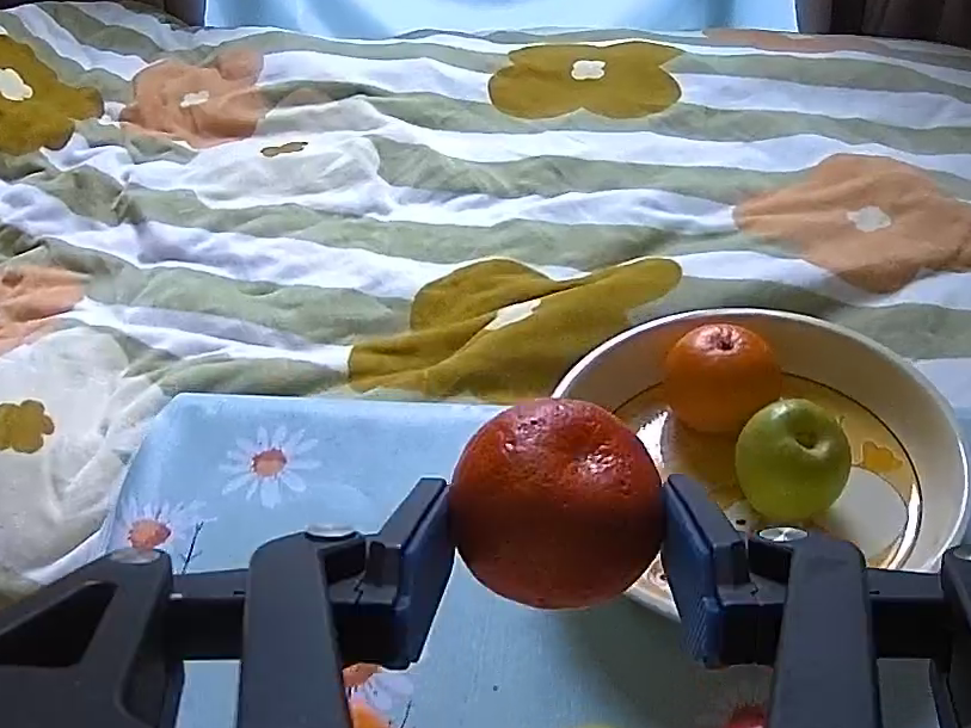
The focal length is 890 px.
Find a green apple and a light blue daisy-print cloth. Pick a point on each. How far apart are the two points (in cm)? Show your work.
Green apple: pixel (796, 452), depth ≈ 35.9 cm
Light blue daisy-print cloth: pixel (225, 474), depth ≈ 42.6 cm
Gap across the image ≈ 27.0 cm
Depth gap = 42.6 - 35.9 = 6.7 cm
Straight-line distance = sqrt(gap across the image^2 + depth gap^2) = sqrt(27.0^2 + 6.7^2) = 27.8 cm
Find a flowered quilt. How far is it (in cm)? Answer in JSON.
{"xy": [25, 227], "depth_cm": 96.3}
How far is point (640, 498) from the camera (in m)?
0.132
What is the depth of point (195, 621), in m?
0.092
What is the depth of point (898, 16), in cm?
145.9
